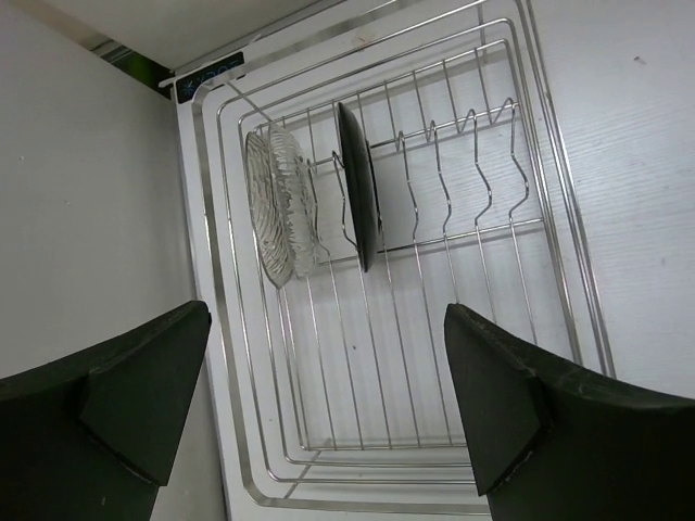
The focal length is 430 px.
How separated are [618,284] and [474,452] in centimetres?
32.8

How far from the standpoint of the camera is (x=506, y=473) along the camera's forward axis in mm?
93

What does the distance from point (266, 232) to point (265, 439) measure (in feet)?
0.872

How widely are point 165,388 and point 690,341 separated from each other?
41.0 cm

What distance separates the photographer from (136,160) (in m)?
0.541

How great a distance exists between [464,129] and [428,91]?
0.186 feet

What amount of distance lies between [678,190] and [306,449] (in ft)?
1.420

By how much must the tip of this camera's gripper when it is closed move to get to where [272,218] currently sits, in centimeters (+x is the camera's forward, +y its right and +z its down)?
(22.4, -5.4, -5.7)

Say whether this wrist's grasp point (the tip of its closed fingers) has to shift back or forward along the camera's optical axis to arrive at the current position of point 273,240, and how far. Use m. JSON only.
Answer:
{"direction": "forward", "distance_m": 0.226}

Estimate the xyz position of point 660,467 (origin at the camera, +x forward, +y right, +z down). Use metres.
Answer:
(0.052, 0.039, 0.025)

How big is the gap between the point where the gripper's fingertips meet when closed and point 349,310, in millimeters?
318

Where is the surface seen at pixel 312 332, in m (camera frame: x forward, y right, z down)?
(0.482, -0.031, 0.077)

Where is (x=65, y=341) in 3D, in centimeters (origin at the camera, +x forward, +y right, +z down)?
(41.6, -27.0, 7.6)

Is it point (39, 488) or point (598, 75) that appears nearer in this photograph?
point (39, 488)

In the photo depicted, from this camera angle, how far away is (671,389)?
352mm

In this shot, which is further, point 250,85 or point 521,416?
point 250,85

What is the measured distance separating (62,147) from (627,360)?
588mm

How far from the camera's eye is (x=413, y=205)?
44.1 centimetres

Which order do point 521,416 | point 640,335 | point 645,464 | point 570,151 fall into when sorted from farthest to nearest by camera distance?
point 570,151, point 640,335, point 521,416, point 645,464

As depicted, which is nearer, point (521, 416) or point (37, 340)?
point (521, 416)

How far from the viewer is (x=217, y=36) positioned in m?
0.537

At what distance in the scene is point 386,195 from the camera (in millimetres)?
453

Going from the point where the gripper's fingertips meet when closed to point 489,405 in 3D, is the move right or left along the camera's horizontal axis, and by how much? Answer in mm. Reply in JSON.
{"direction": "right", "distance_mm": 42}

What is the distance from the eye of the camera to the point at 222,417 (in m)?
0.528

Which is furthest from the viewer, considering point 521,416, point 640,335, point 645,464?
point 640,335

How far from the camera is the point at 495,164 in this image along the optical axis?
0.411 meters

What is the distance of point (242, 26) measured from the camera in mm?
525
